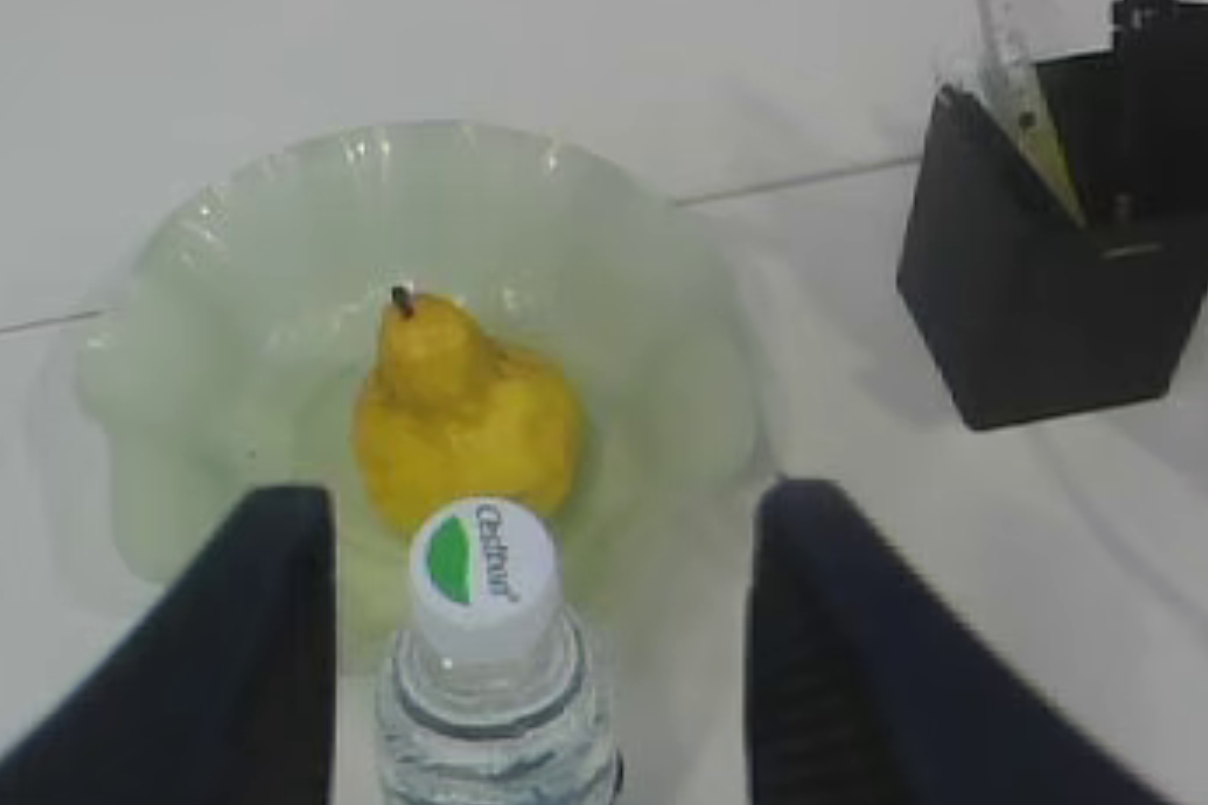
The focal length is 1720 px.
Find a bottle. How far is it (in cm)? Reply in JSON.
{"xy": [495, 750], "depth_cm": 37.8}
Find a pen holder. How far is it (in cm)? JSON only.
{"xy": [1048, 316], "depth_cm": 54.9}
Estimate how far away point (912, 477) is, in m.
0.580
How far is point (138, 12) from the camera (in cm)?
76.2
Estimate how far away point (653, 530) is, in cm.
53.1
